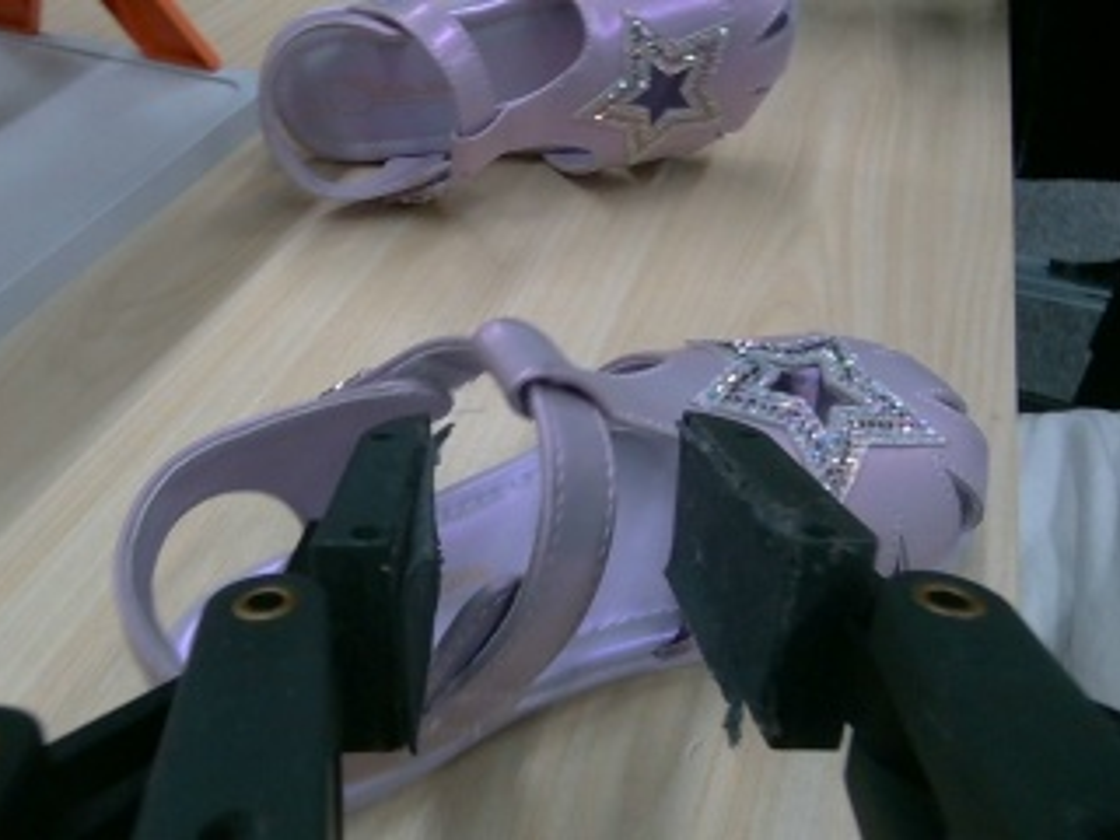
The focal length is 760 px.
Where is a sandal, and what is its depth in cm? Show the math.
Location: (411, 85)
Edges: (264, 101), (761, 101)
Size in the image = 761 - 264 = 497 px
Physical size ≈ 16.2 cm
Depth = focal length × physical size / size in the image = 760 × 16.2 / 497 = 24.8 cm
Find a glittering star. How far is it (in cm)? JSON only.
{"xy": [803, 369], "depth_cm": 14.8}
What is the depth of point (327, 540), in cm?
7.2
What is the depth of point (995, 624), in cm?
6.4
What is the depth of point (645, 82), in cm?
22.8
